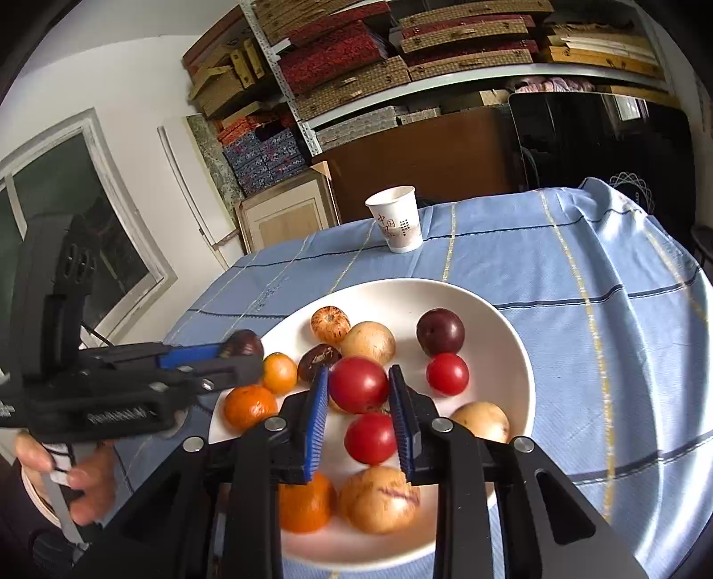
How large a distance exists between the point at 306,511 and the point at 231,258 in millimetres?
1620

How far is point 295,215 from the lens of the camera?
131.0cm

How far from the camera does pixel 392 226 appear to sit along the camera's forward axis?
0.366m

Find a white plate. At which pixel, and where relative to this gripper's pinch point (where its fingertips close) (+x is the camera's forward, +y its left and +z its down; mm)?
(504,321), offset (51, -105, -24)

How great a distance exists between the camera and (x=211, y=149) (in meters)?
1.291

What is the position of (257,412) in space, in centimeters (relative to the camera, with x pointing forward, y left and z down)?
(19.1, 7.8, 8.4)

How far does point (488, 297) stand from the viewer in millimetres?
255

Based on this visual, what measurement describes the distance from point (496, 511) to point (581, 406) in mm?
92

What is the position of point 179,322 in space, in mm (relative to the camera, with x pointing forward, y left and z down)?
(495, 379, 40)

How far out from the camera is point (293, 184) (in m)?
1.250

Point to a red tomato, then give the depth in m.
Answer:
(359, 384), 0.114 m

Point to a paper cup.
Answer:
(397,218)

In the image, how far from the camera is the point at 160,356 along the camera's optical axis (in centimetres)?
15.0

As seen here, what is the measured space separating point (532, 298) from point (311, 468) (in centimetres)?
24.9

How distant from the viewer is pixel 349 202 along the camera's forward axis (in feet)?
4.108

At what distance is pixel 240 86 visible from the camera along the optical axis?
3.409 ft

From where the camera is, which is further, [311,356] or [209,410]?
[209,410]

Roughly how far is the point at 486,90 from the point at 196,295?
172.7 centimetres

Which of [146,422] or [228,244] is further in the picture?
[228,244]

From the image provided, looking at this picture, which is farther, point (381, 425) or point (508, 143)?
point (508, 143)
